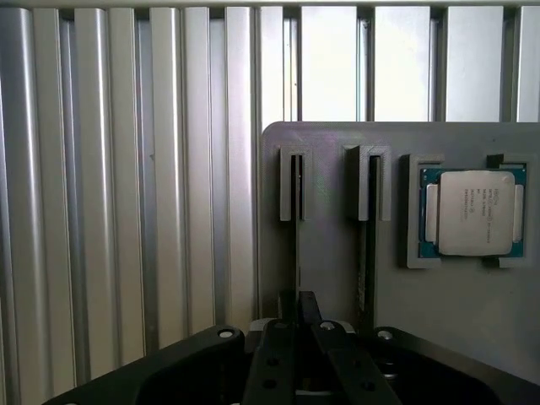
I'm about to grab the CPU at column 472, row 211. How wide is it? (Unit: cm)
approximately 5.2 cm
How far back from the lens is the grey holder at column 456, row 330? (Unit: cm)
approximately 18.1 cm
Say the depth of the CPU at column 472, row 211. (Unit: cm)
approximately 16.3 cm
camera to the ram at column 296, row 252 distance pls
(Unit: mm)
approximately 173 mm
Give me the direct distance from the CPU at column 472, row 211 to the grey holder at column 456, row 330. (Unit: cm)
approximately 6.8 cm
